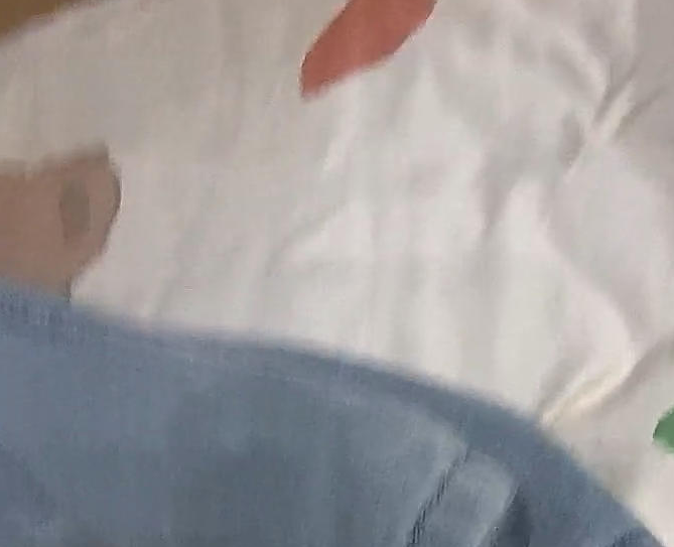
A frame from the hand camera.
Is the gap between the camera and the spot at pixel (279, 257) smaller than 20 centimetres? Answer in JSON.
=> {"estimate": false}
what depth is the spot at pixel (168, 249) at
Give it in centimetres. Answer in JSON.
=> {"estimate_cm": 30.9}
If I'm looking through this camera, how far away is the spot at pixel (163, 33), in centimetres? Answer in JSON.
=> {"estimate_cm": 39.3}
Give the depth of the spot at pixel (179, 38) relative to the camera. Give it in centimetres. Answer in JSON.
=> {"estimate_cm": 38.2}
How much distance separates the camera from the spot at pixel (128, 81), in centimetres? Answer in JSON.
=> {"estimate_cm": 39.1}
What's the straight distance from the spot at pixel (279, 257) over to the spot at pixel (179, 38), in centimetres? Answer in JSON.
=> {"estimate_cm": 17.5}
